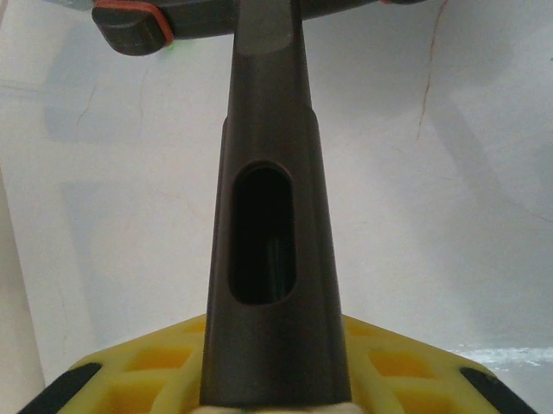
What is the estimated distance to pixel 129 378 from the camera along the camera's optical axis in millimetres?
60

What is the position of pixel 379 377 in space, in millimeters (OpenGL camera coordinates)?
(19, -31, -61)

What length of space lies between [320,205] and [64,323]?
630 mm

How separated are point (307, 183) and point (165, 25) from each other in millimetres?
84

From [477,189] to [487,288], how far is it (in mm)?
47

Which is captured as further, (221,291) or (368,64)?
(368,64)

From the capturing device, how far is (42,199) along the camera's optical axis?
21.76 inches

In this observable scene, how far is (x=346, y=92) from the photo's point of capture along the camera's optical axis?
0.193m

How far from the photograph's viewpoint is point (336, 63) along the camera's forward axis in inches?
7.68

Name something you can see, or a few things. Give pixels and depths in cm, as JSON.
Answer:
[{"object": "brush handle", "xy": [275, 216], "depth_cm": 6.5}]

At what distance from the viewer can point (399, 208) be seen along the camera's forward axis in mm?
180

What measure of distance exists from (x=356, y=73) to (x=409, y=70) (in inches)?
1.15

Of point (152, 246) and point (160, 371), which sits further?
point (152, 246)

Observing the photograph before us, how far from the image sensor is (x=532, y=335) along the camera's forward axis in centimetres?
14.8

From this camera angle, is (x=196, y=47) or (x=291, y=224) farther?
(x=196, y=47)

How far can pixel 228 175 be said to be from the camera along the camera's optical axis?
6.5cm

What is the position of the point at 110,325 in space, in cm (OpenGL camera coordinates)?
(-21.1, -15.2, -43.1)

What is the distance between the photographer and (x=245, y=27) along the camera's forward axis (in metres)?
0.087
